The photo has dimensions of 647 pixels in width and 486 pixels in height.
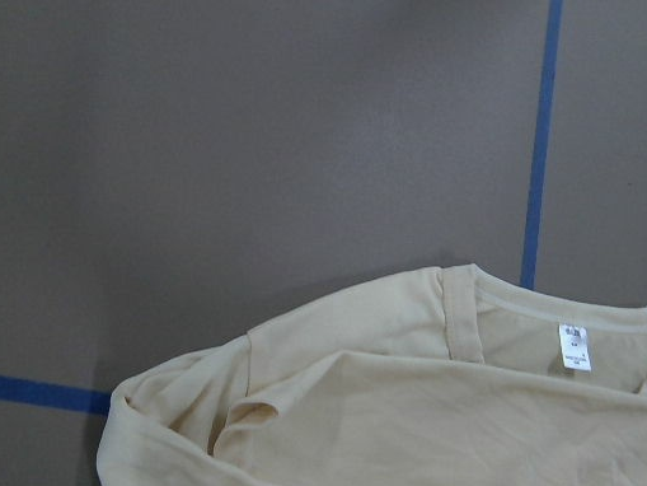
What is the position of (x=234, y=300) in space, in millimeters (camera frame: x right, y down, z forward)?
(-44, 29, 292)

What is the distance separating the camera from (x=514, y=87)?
1.227 feet

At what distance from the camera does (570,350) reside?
14.10 inches

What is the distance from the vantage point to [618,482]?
35.9 cm

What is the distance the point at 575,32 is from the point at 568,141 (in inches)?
2.96

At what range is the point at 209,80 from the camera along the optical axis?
0.993 feet

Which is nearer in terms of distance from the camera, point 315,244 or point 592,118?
point 315,244

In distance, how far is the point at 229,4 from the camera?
0.31m

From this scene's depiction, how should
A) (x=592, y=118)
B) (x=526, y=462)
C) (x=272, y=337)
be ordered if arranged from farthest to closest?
(x=592, y=118) > (x=526, y=462) > (x=272, y=337)

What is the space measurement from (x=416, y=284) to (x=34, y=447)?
0.666ft

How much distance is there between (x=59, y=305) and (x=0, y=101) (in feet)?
0.32

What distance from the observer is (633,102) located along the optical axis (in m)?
0.41

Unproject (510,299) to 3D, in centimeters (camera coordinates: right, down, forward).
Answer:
(10.8, 3.3, 34.9)

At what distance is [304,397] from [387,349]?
0.05 m

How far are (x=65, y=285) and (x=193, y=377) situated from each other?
72 millimetres

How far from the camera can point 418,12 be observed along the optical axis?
0.35 metres

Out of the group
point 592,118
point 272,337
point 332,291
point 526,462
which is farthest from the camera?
point 592,118

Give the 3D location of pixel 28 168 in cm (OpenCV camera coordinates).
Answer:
(-13.5, -3.4, 26.5)

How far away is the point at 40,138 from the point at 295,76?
13.3 centimetres

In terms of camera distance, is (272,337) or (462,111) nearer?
(272,337)

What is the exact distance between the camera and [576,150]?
38.6cm

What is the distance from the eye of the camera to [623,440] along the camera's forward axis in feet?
1.19

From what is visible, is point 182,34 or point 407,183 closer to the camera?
point 182,34
